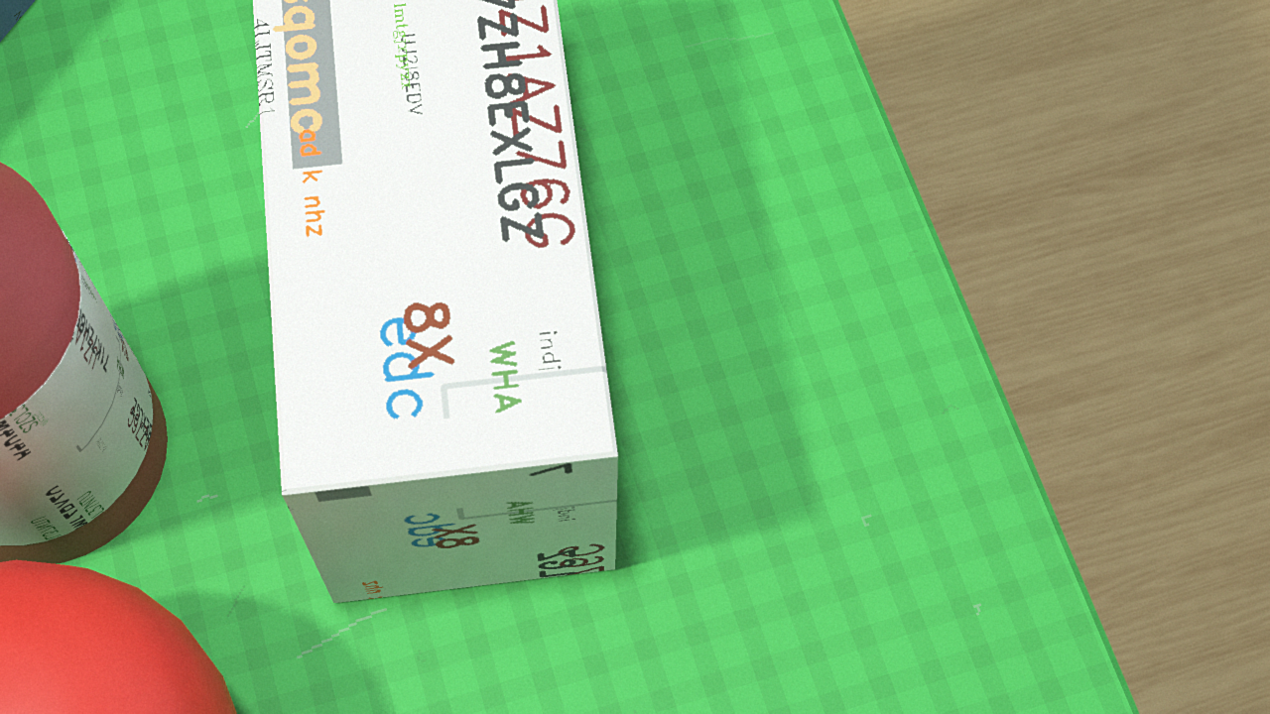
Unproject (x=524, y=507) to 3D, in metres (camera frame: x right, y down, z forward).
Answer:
(-0.021, 0.028, 0.352)

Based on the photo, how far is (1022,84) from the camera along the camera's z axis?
1.472 meters

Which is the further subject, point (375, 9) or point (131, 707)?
point (375, 9)

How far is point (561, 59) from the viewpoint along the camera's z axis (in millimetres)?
365

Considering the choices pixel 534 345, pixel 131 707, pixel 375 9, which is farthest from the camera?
pixel 375 9

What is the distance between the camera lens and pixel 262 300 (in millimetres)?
421

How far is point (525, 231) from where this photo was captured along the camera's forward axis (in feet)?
1.148

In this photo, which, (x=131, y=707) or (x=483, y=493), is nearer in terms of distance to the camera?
(x=131, y=707)

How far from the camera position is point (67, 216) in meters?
0.429

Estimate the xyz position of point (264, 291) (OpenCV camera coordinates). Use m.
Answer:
(-0.083, -0.015, 0.422)

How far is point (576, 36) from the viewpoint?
0.450 meters

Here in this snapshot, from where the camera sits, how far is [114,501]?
387 millimetres

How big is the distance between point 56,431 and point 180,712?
60 millimetres

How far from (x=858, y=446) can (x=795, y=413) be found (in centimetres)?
1.6

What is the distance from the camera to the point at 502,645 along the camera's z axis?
1.284 feet

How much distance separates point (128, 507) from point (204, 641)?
33mm

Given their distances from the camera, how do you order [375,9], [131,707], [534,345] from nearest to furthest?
1. [131,707]
2. [534,345]
3. [375,9]

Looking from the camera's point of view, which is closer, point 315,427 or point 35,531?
point 315,427

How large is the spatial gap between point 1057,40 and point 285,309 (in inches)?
48.74

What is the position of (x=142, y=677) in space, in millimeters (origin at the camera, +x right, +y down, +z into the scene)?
(-85, 55, 323)

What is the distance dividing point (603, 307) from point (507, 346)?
8.4 centimetres

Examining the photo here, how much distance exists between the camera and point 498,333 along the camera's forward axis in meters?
0.342

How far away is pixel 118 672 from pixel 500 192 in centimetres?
11.1
